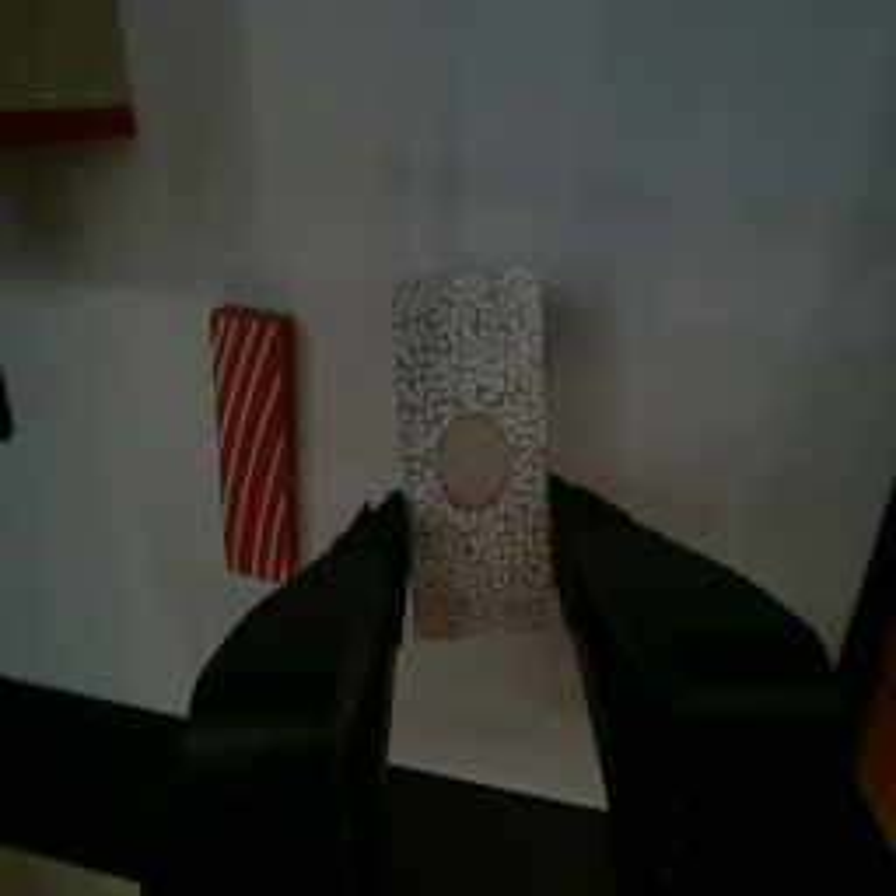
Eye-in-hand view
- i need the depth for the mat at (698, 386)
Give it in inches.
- 6.7 inches.
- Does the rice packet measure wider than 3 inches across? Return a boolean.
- False
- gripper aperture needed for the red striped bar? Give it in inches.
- 1.1 inches.
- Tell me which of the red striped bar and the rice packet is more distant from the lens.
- The red striped bar.
